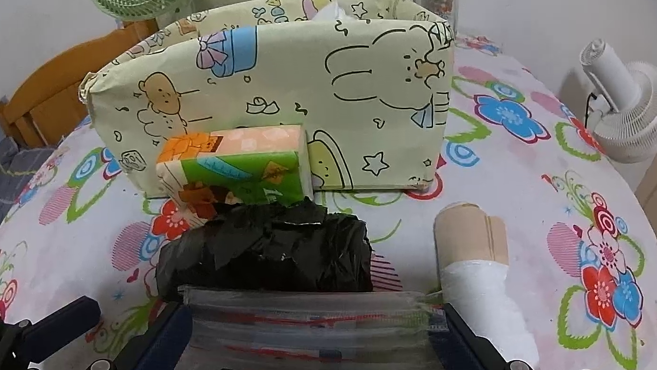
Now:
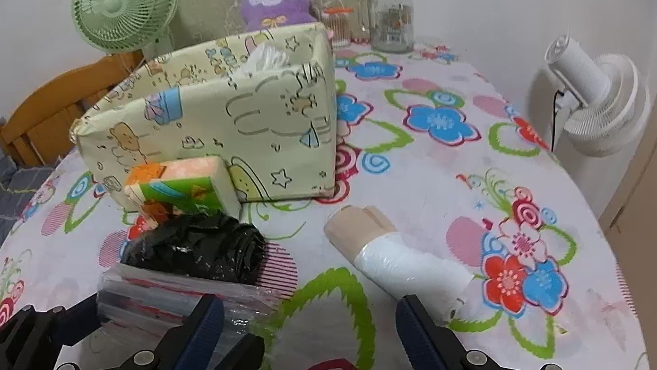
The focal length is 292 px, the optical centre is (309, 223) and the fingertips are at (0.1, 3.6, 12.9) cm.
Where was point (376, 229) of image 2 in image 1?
[495, 233]
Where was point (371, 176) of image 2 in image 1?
[462, 169]
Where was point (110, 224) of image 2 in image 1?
[126, 213]
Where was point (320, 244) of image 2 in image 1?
[422, 248]
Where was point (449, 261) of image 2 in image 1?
[555, 272]
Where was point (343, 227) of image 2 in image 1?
[462, 230]
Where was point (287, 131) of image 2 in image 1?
[400, 103]
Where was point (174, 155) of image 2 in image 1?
[231, 123]
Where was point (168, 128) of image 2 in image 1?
[230, 83]
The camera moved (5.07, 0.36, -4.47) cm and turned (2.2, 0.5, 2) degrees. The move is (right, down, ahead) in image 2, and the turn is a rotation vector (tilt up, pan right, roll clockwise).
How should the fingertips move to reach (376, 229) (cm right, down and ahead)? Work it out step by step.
In image 1: (495, 233)
Lens distortion: too large to triangulate
Depth by eye ≈ 16.7 cm
Right of the camera = (x − centre x) × depth ÷ focal length = (376 − 309) × 16.7 ÷ 292 = 3.8 cm
Down from the camera = (y − centre y) × depth ÷ focal length = (229 − 223) × 16.7 ÷ 292 = 0.3 cm
Offset = (right, down, depth) − fingertips = (3.8, 0.3, 16.7) − (0.1, 3.6, 12.9) = (3.7, -3.3, 3.8) cm
Between the fingers? no
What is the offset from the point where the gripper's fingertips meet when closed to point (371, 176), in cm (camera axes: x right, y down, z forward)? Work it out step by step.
In image 1: (462, 169)
Lens distortion: too large to triangulate
Depth by eye ≈ 22.0 cm
Right of the camera = (x − centre x) × depth ÷ focal length = (371 − 309) × 22.0 ÷ 292 = 4.7 cm
Down from the camera = (y − centre y) × depth ÷ focal length = (176 − 223) × 22.0 ÷ 292 = -3.5 cm
Offset = (right, down, depth) − fingertips = (4.7, -3.5, 22.0) − (0.1, 3.6, 12.9) = (4.6, -7.1, 9.1) cm
Between the fingers? no
